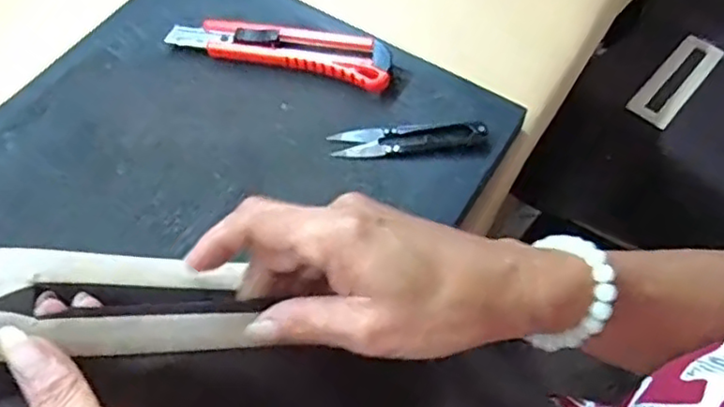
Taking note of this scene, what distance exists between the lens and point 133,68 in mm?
451

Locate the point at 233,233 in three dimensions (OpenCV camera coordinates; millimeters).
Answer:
(-51, 12, 261)

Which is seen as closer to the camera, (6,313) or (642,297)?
(6,313)

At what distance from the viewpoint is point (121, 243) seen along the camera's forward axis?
38.0 centimetres

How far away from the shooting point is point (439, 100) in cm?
44.0

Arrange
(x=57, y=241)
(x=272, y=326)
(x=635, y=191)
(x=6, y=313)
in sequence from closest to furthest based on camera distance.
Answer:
(x=6, y=313) < (x=272, y=326) < (x=57, y=241) < (x=635, y=191)

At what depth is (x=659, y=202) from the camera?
722 mm

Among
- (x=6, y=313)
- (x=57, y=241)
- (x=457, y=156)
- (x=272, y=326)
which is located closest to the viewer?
(x=6, y=313)

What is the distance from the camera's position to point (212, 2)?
48.5 centimetres

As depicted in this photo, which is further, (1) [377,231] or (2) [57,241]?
(2) [57,241]

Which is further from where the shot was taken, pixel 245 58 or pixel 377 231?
pixel 245 58

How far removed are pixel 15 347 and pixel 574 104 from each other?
62.5 cm

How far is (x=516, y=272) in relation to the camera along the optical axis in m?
0.258

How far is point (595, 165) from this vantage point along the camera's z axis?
0.730 metres

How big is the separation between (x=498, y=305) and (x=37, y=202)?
0.291 metres

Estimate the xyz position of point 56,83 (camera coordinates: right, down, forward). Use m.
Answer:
(-0.205, -0.080, 0.437)

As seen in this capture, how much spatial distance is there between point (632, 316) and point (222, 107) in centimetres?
28.6

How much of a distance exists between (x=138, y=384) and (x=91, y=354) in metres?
0.022

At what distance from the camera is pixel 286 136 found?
1.402 ft

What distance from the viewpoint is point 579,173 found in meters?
0.735

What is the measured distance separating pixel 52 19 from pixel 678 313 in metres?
0.490

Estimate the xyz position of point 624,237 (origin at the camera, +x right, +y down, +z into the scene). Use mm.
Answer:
(300, 39, 746)

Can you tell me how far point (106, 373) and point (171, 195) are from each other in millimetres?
170
